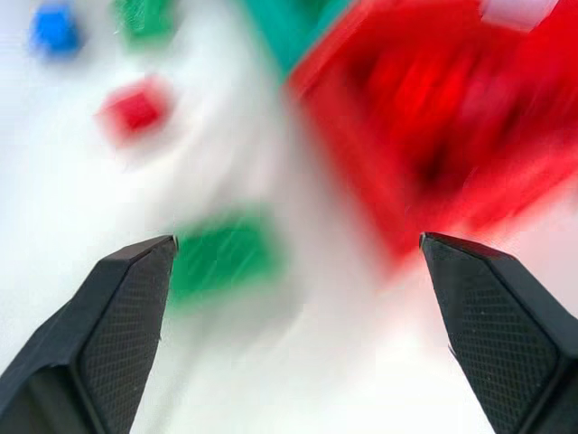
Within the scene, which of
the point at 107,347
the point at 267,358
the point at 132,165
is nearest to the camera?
the point at 107,347

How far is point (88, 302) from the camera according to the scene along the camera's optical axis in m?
0.063

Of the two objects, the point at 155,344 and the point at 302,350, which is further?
the point at 302,350

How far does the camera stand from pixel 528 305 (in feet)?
0.206

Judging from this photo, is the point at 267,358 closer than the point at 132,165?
Yes

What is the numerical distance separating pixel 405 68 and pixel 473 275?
149 millimetres

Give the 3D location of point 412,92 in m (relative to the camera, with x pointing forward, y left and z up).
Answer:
(0.187, -0.067, 0.065)

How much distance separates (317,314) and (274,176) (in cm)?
8.3

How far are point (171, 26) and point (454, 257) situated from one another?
24.8cm

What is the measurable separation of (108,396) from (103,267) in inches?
0.95

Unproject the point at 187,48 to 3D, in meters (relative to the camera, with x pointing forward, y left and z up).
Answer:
(0.250, 0.068, 0.118)

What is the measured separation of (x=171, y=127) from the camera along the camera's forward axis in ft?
0.727

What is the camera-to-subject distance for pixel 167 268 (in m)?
0.095

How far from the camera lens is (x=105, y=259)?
7.5cm

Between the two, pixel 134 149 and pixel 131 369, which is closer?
pixel 131 369

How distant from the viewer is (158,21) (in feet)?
0.792

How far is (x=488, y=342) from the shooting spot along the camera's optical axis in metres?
0.072

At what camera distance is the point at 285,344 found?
166 millimetres

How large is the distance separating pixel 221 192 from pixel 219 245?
0.144 feet

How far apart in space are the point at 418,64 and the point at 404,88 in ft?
0.063

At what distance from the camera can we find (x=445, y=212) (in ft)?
0.470

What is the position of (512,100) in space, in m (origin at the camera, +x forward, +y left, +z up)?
(0.194, -0.125, 0.063)

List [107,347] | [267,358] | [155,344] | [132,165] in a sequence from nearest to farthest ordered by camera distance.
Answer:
1. [107,347]
2. [155,344]
3. [267,358]
4. [132,165]
